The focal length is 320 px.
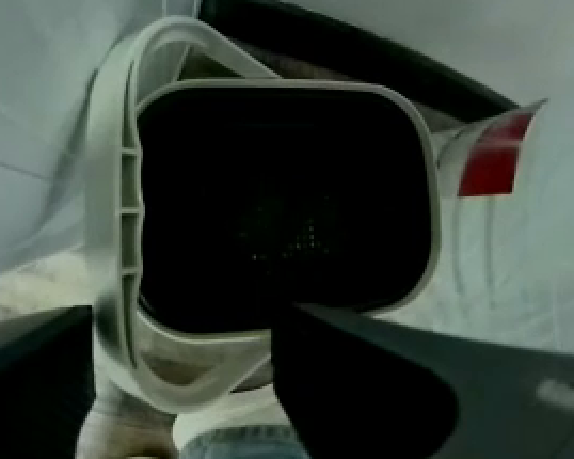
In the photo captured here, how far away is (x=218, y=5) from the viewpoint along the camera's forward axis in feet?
0.97

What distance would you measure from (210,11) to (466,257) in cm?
35.4

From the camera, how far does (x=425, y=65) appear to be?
381 mm

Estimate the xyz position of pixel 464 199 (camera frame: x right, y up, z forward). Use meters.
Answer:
(0.149, 0.019, 0.273)

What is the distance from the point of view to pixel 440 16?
0.969ft

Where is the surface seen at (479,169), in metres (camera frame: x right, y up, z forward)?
(0.162, 0.042, 0.266)

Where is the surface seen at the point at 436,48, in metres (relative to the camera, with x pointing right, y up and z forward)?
(0.191, 0.201, 0.350)

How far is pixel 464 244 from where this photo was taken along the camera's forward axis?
0.27m

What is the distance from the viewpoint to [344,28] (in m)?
0.33

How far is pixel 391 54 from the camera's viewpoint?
1.211 feet

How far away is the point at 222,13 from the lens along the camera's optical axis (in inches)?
12.12

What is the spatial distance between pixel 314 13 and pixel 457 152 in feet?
0.67

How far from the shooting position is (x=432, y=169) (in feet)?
0.87

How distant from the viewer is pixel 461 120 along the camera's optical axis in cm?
48.4
